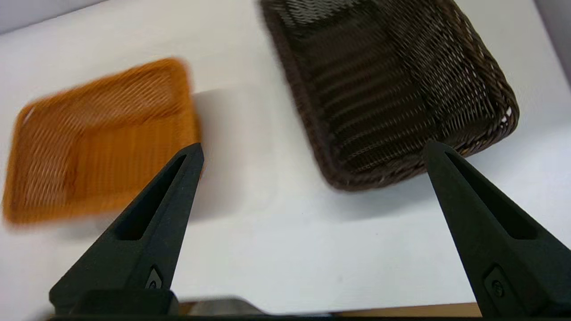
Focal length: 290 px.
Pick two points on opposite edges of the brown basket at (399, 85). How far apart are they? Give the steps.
True size ≈ 20.2 cm
Edges: (296, 103), (478, 36)
Size in pixels = √((478 − 296)² + (103 − 36)²) = 194 px
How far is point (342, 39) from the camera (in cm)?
42.4
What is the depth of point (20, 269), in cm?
46.3
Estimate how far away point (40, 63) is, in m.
0.579
